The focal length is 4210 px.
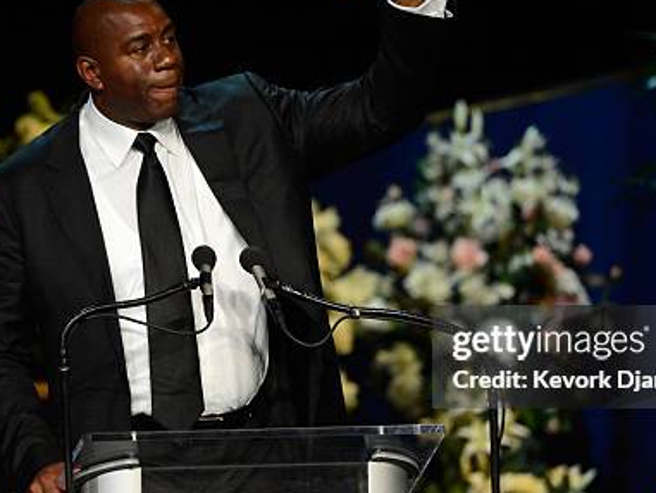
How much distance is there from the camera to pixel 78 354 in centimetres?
703

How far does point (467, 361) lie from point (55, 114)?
128 cm

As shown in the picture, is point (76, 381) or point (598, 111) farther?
point (598, 111)

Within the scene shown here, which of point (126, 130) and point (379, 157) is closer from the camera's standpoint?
point (126, 130)

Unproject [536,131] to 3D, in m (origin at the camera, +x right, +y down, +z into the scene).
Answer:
(0.51, -0.28, 10.34)

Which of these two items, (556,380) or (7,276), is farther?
(556,380)

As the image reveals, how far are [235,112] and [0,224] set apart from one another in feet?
1.60

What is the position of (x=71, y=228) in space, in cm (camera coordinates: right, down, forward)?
(-44, -3, 717)

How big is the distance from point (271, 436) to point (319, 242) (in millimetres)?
4819

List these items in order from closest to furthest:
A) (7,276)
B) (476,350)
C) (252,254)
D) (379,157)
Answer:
1. (252,254)
2. (7,276)
3. (476,350)
4. (379,157)

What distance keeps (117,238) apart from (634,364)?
98.2 inches

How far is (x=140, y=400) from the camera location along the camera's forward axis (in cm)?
697

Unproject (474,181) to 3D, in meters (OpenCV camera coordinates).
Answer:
(0.36, -0.16, 10.26)

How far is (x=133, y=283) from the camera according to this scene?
23.2ft

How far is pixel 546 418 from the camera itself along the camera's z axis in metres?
10.2

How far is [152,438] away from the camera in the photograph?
17.5 ft

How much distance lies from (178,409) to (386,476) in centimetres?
147

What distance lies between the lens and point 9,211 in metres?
7.27

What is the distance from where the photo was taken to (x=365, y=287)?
32.7 ft

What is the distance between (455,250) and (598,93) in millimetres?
726

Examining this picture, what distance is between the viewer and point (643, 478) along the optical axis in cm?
1031

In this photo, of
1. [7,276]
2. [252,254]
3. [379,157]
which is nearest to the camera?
[252,254]

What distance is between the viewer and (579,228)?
10506 millimetres
